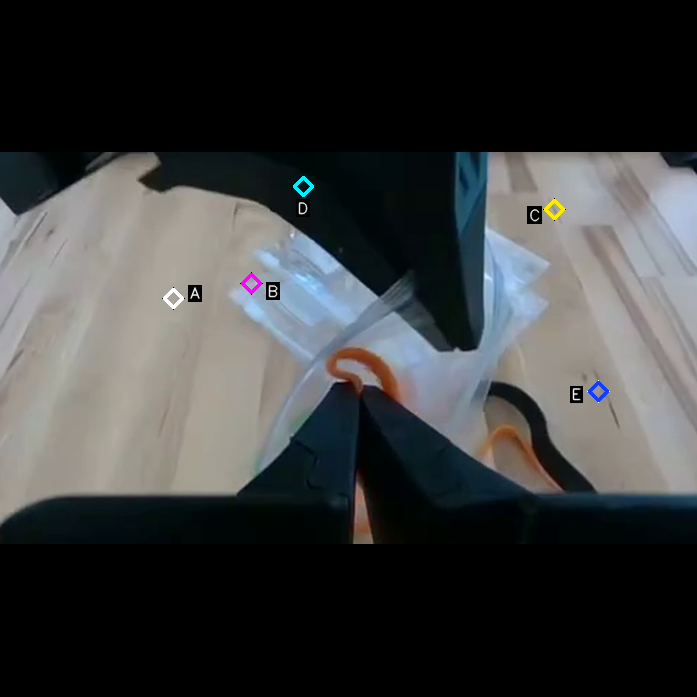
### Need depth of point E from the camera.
284 millimeters

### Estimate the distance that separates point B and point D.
250 millimeters

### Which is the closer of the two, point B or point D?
point D

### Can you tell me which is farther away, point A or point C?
point C

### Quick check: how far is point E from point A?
291 millimeters

